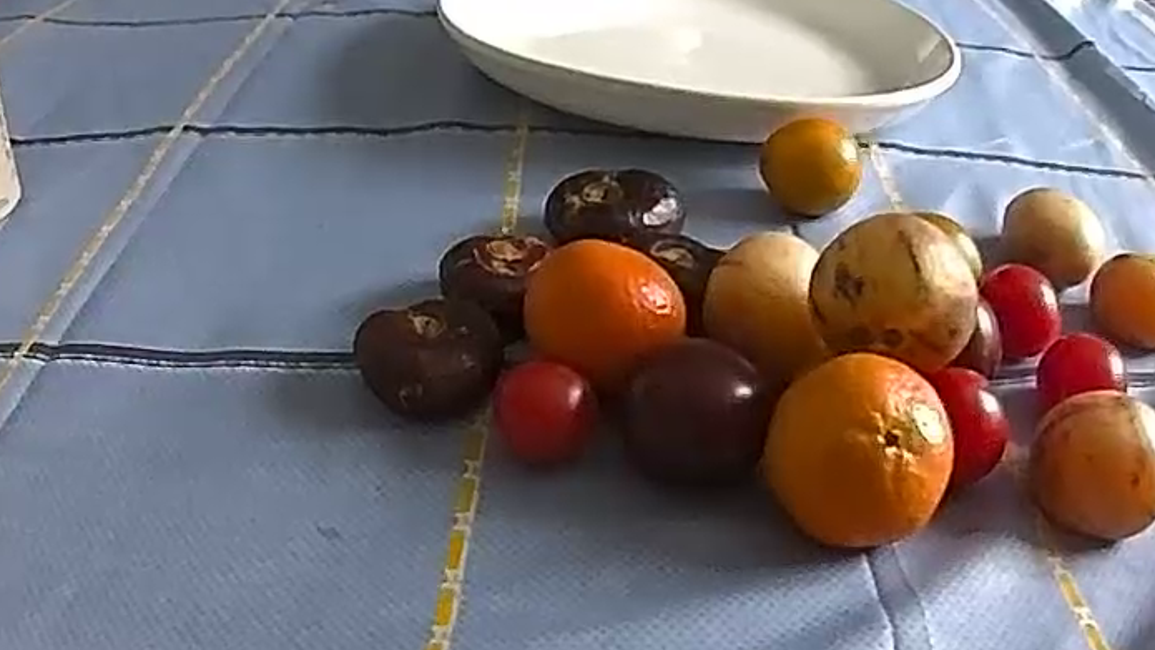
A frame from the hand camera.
Toward the white plate seen at 635,35, the red tomato seen at 542,409 must move in the image in this vertical direction: up.
With the red tomato seen at 542,409 as reference, camera depth of the white plate seen at 635,35: farther.
